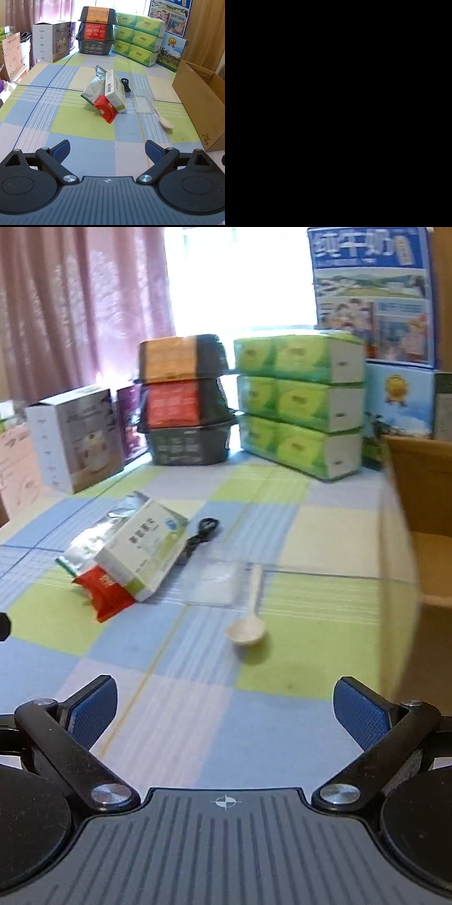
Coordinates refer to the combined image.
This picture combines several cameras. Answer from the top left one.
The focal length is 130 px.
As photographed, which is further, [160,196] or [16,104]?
[16,104]

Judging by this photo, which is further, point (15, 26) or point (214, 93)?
point (15, 26)

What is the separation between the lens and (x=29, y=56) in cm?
123.1

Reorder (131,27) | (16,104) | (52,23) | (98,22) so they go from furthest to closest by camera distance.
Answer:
(131,27)
(98,22)
(52,23)
(16,104)

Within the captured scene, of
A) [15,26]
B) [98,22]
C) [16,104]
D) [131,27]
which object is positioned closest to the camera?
[16,104]

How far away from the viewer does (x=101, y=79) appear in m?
0.356

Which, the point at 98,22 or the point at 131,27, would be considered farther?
the point at 131,27

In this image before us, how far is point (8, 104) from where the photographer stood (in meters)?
0.298

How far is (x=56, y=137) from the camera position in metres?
0.261

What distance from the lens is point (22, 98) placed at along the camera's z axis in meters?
0.325

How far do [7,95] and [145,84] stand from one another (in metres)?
0.914

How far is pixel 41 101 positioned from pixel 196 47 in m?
0.986

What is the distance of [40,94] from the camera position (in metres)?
0.353

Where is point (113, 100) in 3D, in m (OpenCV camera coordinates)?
(0.003, -0.030, 0.319)

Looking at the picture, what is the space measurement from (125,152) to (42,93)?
0.975 ft

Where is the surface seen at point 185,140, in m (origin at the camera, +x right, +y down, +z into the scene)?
(0.202, 0.079, 0.310)

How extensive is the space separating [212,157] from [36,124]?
48.2 cm

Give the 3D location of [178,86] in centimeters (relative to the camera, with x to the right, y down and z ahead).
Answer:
(26.8, -10.6, 47.2)

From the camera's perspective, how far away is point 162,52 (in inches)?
25.05

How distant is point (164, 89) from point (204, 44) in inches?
25.11

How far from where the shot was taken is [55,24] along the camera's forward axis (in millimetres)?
401

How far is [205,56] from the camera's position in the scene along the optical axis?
29.10 inches

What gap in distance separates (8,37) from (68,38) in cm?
77.4
